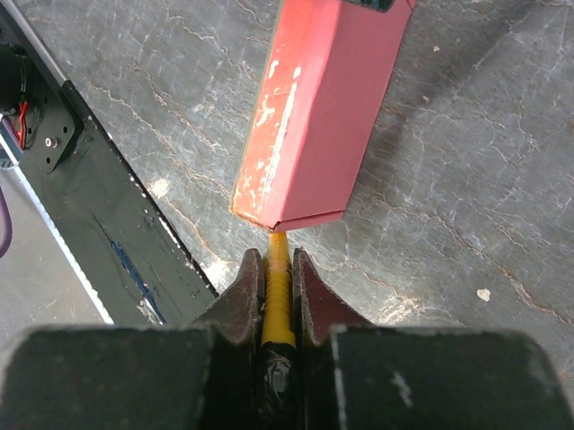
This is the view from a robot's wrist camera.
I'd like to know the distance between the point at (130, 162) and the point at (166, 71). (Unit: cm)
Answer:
8.3 centimetres.
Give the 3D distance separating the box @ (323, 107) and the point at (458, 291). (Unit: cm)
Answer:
13.1 centimetres.
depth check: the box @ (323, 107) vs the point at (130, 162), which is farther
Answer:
The point at (130, 162).
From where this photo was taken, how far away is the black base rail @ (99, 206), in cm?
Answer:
32.1 centimetres.
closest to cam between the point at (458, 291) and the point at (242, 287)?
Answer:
The point at (242, 287).
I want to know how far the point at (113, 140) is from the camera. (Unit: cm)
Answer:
30.8 centimetres.
